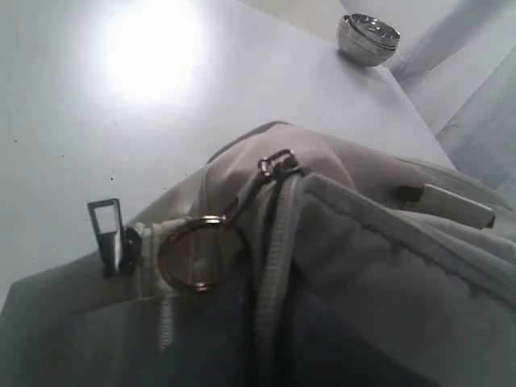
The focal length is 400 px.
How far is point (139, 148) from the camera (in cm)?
41.1
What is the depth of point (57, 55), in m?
0.47
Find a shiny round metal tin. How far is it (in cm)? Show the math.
Location: (368, 39)
Opposite edges: (337, 31), (395, 50)
Span in pixels = sqrt((395 - 337)^2 + (50 - 31)^2) = 61 px
Actual span: about 14.7 cm
Distance = focal length * actual span / span in pixels = 400 * 14.7 / 61 = 96.4 cm
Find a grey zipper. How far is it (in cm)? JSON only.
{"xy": [273, 267], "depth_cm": 10.2}
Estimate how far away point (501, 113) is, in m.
0.82
